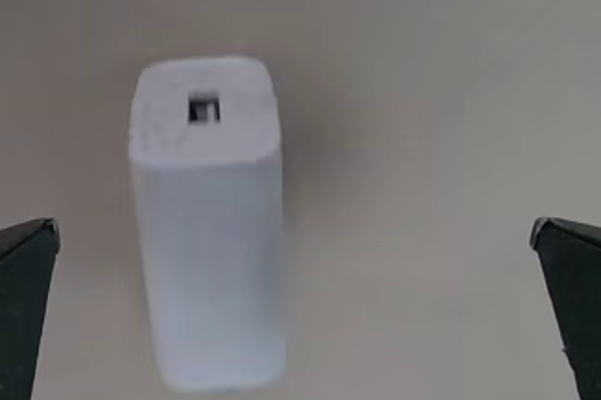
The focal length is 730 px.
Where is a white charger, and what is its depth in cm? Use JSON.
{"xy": [203, 126], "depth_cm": 11.3}
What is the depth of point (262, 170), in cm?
10.8
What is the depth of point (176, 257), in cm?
11.5
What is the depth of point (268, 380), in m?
0.13
